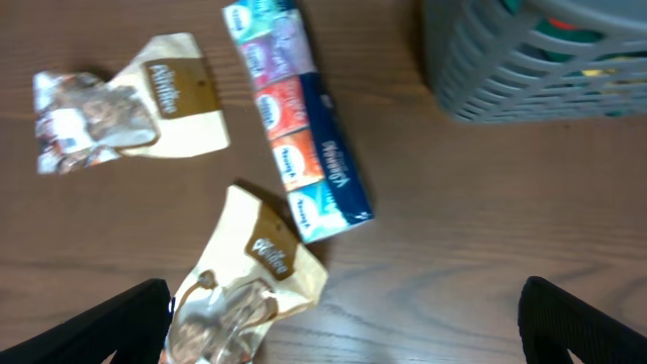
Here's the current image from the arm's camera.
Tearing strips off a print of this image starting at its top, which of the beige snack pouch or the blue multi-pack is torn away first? the blue multi-pack
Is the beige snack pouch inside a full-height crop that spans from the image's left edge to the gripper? yes
